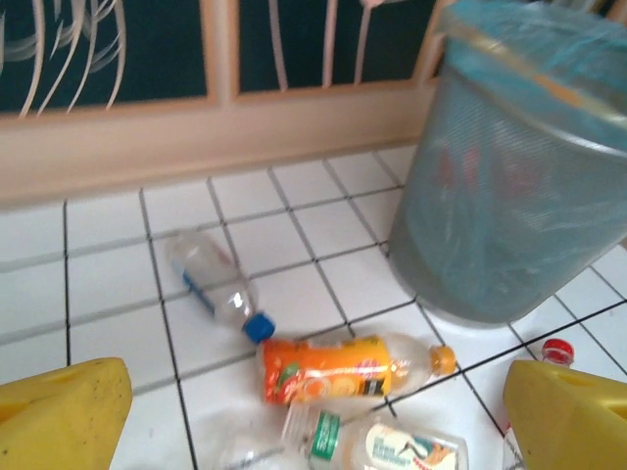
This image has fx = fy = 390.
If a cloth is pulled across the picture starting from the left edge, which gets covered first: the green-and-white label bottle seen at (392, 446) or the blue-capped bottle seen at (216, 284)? the blue-capped bottle
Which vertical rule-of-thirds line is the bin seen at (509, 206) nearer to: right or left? right
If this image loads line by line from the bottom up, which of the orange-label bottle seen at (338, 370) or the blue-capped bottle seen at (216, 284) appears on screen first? the orange-label bottle
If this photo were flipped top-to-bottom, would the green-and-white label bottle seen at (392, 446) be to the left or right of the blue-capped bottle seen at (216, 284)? right
